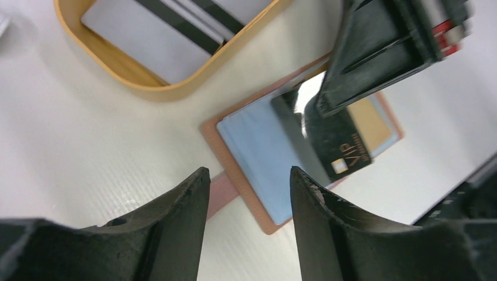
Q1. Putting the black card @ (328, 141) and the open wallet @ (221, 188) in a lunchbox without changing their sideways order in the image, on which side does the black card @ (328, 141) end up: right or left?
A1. right

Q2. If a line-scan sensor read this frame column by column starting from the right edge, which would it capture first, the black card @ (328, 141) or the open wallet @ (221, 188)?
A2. the black card

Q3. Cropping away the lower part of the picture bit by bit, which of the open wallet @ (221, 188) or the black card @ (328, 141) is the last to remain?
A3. the black card

